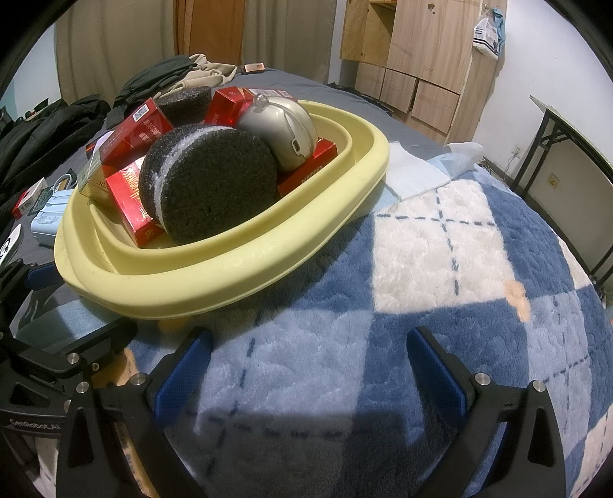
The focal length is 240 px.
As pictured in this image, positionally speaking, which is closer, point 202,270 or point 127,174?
point 202,270

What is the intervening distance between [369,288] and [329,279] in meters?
0.02

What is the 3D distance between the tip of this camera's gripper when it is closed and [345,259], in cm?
4.8

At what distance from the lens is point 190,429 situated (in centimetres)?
8.3

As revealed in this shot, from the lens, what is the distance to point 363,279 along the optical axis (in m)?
0.14

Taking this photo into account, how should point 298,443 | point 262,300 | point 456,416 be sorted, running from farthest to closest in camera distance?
1. point 262,300
2. point 298,443
3. point 456,416

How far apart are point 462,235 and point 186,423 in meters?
0.21

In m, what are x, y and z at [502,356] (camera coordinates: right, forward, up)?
(0.113, 0.098, -0.052)

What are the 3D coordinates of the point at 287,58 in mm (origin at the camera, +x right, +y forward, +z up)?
(-158, 1409, 1675)

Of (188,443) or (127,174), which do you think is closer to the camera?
(188,443)

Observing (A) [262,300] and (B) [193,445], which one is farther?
(A) [262,300]

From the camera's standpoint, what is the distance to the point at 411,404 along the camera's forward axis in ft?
0.30

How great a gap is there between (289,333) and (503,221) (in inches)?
8.14

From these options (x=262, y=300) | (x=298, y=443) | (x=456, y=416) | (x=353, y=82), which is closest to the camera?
(x=456, y=416)

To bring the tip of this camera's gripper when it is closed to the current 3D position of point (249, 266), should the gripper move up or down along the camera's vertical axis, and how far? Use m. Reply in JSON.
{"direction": "up", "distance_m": 0.036}

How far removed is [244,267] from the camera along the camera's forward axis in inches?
3.30

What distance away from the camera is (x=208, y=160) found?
0.11 metres

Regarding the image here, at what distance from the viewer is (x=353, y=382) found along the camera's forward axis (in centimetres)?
10.2

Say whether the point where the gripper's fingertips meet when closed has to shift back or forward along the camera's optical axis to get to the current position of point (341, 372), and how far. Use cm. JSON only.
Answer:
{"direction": "back", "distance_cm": 2.5}

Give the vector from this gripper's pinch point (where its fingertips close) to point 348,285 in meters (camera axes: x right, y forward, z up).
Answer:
(0.022, 0.003, 0.026)

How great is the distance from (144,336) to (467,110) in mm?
1990

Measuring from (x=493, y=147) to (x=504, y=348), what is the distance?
2057 mm

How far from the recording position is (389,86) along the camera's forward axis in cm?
147.1

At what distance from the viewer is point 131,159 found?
0.14 m

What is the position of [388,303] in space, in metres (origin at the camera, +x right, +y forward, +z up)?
(0.044, 0.126, -0.021)

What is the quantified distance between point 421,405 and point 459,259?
10.1 centimetres

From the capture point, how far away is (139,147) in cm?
13.7
